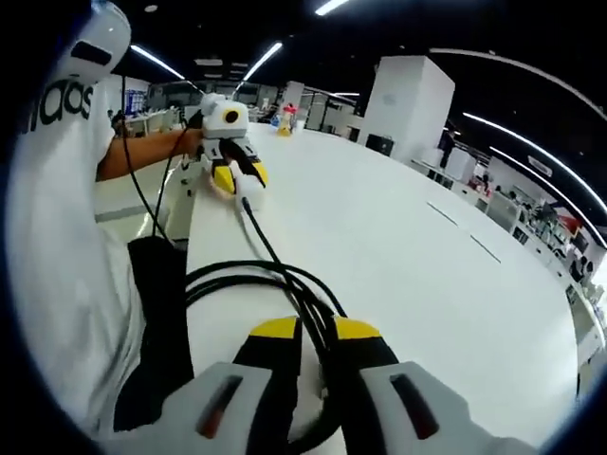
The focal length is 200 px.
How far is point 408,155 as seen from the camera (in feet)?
9.391

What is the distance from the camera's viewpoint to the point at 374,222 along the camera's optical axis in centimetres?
32.1

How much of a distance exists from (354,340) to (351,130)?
426.7 cm

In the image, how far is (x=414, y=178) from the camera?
2.826 ft

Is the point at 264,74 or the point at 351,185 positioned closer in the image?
the point at 351,185

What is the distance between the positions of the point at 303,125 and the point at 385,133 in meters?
1.981

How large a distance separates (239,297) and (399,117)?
3424 mm

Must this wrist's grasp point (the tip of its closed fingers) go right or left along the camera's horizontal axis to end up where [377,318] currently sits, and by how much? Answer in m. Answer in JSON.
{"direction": "right", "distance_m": 0.044}

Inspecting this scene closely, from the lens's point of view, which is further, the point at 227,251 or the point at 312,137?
the point at 312,137

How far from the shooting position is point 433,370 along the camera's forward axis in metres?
0.115

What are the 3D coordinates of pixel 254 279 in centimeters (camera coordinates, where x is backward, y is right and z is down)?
(-16.1, -5.1, 4.1)

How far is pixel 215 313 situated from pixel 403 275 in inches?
7.97

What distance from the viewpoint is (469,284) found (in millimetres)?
228

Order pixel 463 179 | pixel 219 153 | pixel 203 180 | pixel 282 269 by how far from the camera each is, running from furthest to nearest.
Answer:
pixel 463 179 > pixel 203 180 > pixel 219 153 > pixel 282 269

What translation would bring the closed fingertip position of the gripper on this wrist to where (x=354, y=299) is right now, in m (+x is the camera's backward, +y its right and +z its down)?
(-0.046, 0.025, 0.007)

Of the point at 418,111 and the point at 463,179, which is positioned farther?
the point at 418,111

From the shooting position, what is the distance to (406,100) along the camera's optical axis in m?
2.440

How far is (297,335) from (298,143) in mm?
886

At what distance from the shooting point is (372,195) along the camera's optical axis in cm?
44.0

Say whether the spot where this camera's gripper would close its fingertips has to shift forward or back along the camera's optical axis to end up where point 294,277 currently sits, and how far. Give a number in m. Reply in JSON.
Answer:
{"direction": "forward", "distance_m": 0.045}

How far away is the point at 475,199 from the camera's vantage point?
5.882 feet

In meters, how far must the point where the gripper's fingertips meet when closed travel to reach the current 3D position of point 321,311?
0.023

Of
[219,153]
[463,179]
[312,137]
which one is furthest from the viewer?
[463,179]

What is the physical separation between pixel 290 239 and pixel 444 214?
18.93 inches

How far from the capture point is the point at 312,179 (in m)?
0.431

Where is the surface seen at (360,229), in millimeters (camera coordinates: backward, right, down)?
(-288, 68, -2)

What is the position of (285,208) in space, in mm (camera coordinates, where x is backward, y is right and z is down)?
(-290, -43, -34)
